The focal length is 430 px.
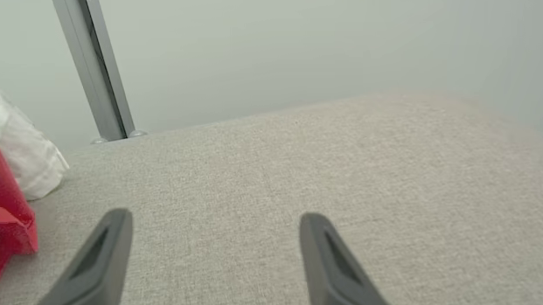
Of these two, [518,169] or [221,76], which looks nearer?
[518,169]

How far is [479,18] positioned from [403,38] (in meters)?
0.12

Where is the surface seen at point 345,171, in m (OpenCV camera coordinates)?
(0.057, 0.015, 0.344)

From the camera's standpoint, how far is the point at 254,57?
2.387ft

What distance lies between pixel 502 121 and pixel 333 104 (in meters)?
0.16

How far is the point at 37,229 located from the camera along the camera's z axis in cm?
30.1

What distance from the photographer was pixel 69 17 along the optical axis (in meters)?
0.65

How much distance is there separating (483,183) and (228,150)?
20.5cm

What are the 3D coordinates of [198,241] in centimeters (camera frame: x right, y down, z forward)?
(-4.8, 5.9, 27.7)

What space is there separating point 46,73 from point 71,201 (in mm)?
431

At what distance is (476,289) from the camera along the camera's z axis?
23.6 cm

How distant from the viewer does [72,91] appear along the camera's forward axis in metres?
0.70

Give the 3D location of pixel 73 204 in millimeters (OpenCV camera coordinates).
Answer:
(-161, 42, 329)

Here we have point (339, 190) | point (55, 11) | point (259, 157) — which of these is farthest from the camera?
point (55, 11)

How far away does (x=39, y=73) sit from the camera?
26.52 inches

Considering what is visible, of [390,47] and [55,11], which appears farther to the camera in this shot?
[390,47]

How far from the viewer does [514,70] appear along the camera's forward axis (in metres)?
0.81

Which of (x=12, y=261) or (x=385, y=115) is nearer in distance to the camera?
(x=12, y=261)

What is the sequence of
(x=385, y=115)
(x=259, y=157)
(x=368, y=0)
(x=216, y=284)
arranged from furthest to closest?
(x=368, y=0) → (x=385, y=115) → (x=259, y=157) → (x=216, y=284)

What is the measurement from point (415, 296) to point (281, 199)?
0.12 m

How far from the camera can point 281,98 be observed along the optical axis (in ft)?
2.51

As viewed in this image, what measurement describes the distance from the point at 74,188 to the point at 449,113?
0.36 m

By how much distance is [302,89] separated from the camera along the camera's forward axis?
767 millimetres
